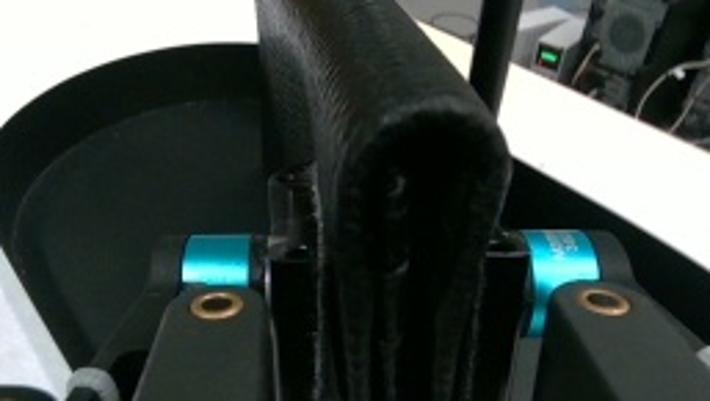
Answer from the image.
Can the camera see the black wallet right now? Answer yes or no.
yes
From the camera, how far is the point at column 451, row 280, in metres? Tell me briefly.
Close to 0.071m.
